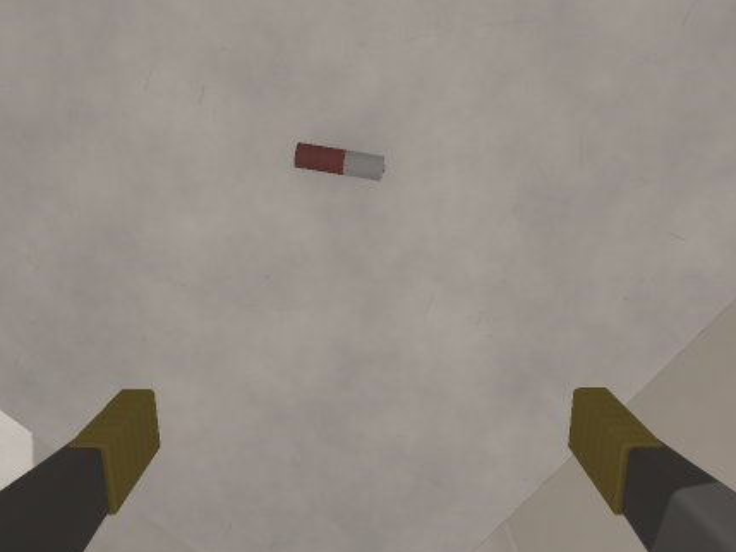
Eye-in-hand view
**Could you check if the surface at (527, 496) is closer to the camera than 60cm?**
Yes.

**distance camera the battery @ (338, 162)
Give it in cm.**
27.5cm.

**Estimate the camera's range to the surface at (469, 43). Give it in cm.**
27.3cm.

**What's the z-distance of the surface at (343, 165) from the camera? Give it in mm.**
276mm.

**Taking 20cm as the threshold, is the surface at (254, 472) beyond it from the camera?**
Yes.

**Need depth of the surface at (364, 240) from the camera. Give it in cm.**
30.0cm.

